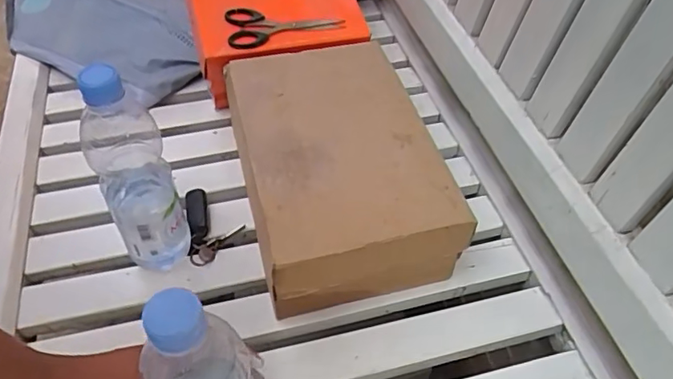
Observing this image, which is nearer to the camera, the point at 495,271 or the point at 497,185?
the point at 495,271

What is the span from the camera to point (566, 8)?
0.525 meters

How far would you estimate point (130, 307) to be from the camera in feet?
1.865

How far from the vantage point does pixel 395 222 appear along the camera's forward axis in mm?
518

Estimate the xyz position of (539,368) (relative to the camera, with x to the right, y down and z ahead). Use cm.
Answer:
(19.8, 17.5, 53.8)

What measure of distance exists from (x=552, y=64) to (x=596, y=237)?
0.580 ft

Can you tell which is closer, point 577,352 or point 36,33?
point 577,352

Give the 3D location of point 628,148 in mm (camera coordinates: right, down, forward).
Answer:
(248, -34, 466)

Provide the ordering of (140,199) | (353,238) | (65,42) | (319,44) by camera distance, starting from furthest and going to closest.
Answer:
(65,42)
(319,44)
(140,199)
(353,238)

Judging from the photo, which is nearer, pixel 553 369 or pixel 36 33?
pixel 553 369

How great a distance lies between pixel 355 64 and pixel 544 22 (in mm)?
235

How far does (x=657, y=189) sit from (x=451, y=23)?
372 millimetres

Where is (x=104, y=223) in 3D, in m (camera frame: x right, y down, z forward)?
(-0.268, 0.039, 0.637)

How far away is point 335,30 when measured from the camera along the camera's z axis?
0.729 meters

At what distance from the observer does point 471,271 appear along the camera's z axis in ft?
2.002

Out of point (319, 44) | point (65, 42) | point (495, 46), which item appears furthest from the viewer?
point (65, 42)

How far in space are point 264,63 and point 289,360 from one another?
360 millimetres

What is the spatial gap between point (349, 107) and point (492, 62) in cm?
18.1

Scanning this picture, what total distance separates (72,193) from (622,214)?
0.601 m

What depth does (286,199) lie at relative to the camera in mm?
530

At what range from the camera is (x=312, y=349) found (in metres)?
0.548

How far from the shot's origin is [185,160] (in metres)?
0.714

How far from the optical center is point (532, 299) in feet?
1.944
